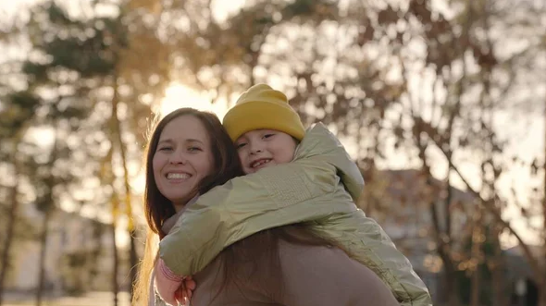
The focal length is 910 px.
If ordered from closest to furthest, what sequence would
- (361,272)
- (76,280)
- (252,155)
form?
(361,272) → (252,155) → (76,280)

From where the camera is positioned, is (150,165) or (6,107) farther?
(6,107)

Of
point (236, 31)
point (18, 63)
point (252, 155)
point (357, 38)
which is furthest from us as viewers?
point (18, 63)

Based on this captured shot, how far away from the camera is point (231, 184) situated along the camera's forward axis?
3127 millimetres

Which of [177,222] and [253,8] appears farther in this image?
[253,8]

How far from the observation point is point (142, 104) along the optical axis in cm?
1828

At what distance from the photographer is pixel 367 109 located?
12.6 meters

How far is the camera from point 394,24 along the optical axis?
9.94m

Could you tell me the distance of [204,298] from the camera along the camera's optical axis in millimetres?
3111

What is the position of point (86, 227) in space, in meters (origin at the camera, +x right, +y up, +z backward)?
(-6.56, -2.64, -31.88)

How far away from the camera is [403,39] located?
10128 mm

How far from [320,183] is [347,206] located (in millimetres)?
130

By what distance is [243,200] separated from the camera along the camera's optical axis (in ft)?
10.00

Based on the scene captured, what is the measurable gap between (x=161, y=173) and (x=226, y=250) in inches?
24.0

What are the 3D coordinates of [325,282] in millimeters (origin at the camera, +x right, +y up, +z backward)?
(171, -424, -2969)

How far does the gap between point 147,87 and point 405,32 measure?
8.97m

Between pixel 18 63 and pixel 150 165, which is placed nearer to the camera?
pixel 150 165

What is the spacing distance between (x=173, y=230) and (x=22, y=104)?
2443 centimetres

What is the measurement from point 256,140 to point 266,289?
0.86m

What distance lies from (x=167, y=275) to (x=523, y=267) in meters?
35.5

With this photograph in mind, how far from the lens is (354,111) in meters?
14.1

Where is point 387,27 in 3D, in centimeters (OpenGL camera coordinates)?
(128, 141, -1014)

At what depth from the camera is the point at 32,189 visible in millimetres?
30624
